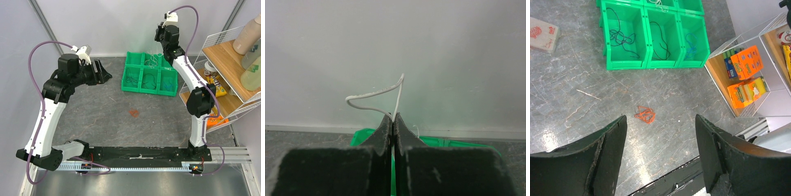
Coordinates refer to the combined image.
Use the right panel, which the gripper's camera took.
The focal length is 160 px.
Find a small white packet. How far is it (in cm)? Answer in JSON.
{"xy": [543, 28], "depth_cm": 39.3}
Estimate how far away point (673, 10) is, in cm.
52.1
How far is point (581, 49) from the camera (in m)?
0.46
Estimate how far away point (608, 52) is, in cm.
41.9
